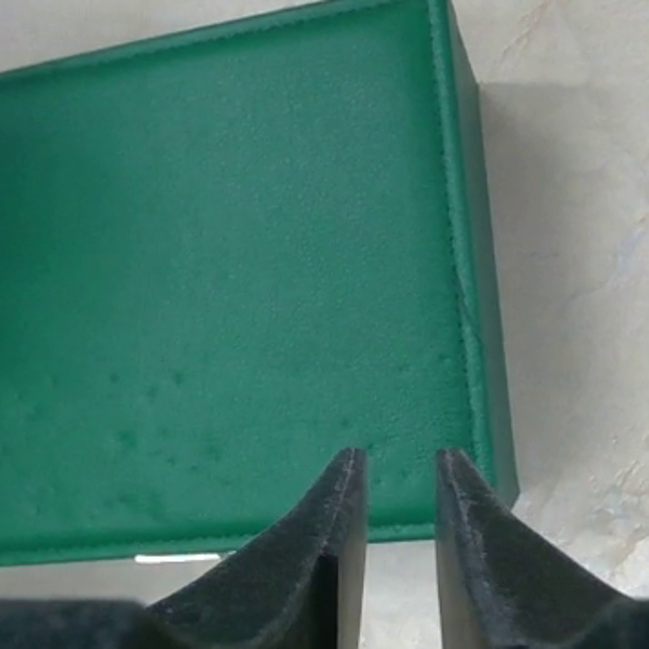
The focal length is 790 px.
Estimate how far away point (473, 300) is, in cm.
23.8
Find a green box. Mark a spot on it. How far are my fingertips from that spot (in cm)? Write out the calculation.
Where the fingertips would meet: at (398, 464), depth: about 15.0 cm
Green box: at (169, 251), depth: about 25.4 cm
Ahead = object depth - fingertip depth = 25.4 - 15.0 = 10.4 cm
Right of the fingertips: about -7.5 cm
Down from the fingertips: about -5.8 cm
Straight-line distance = sqrt(ahead^2 + right^2 + down^2) = sqrt(10.4^2 + (-7.5)^2 + (-5.8)^2) = 14.1 cm
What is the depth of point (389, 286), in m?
0.240
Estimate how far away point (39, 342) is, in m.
0.264
